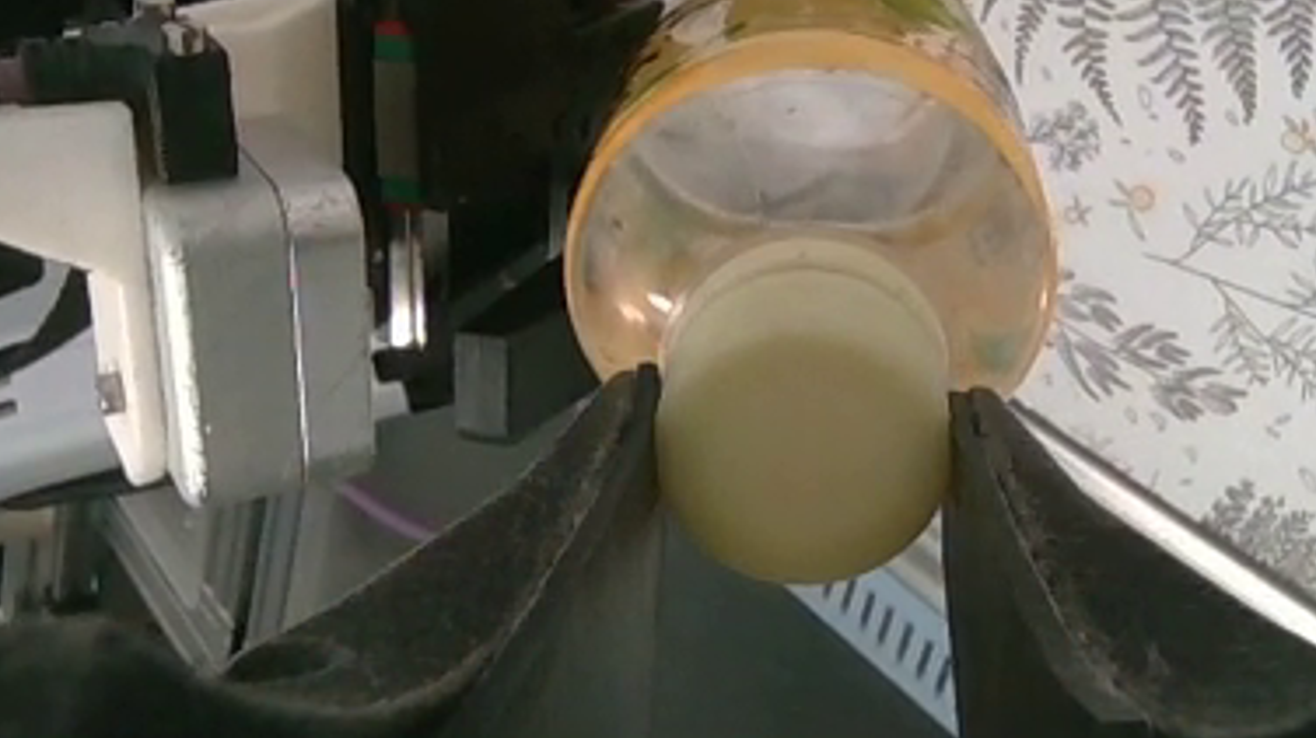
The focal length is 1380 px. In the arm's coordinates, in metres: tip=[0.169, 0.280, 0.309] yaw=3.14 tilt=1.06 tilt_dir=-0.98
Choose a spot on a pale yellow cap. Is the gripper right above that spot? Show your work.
Pale yellow cap: pixel (803, 389)
Where the gripper would land: (809, 402)
Offset right in the picture ≈ 0.010 m
Offset up in the picture ≈ 0.004 m
Picture right, in the arm's axes = (cos(yaw), sin(yaw)) = (cos(3.14), sin(3.14)) = (-1.000, 0.002)
Picture up, in the arm's axes = (-sin(yaw), cos(yaw)) = (-0.002, -1.000)
Move = offset right × picture right + offset up × picture up = 0.010 × (-1.000, 0.002) + 0.004 × (-0.002, -1.000) = (-0.010, -0.004) m
Target = tip + move = (0.169, 0.280) + (-0.010, -0.004) = (0.159, 0.276) m
Distance to move = √((-0.010)² + (-0.004)²) = 0.011 m
Lined up (within 0.02 m)? 0.011 < 0.02, so yes
